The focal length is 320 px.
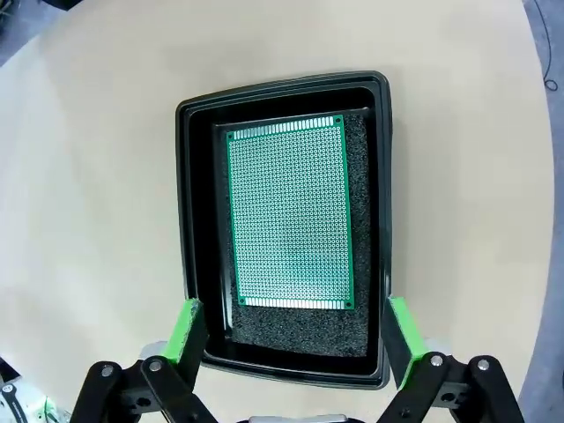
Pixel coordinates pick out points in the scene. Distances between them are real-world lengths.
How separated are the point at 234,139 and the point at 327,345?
15.4 cm

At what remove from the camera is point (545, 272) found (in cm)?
15.8

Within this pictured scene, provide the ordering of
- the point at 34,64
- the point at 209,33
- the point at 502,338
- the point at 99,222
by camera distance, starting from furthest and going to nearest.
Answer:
the point at 34,64 > the point at 99,222 > the point at 209,33 > the point at 502,338

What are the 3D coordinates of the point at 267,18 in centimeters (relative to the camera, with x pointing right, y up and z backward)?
(-1.2, 15.1, -20.7)

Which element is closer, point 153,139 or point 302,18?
point 302,18

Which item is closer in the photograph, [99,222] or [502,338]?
[502,338]

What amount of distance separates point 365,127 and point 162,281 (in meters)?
0.200

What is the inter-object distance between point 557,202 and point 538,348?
0.105 meters

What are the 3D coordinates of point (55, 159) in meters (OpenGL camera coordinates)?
(-0.268, 0.069, -0.300)

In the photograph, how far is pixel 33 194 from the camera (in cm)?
32.3

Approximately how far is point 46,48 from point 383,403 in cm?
56.7

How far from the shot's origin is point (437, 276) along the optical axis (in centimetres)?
18.4

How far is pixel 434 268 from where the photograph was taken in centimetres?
18.4

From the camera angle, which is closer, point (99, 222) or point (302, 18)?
point (302, 18)

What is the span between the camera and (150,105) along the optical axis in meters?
0.246

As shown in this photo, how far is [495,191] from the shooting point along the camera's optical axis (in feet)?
0.548

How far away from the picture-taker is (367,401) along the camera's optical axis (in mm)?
202

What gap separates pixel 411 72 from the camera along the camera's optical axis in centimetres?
17.9

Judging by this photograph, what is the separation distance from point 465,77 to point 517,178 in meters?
0.072

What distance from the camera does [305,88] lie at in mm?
177

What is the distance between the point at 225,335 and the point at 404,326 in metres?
0.157

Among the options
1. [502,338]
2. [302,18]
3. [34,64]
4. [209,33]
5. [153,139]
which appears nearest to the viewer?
[502,338]

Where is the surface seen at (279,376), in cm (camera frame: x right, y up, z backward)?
(-0.2, -10.5, -19.3)
